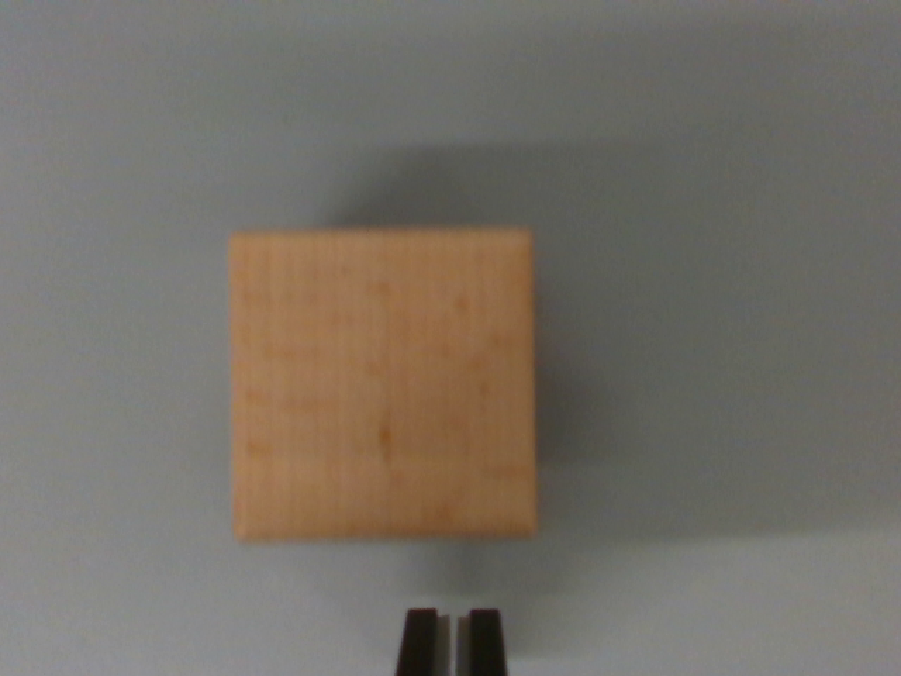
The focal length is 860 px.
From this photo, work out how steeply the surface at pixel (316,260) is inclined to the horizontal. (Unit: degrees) 3
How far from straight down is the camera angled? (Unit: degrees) 1
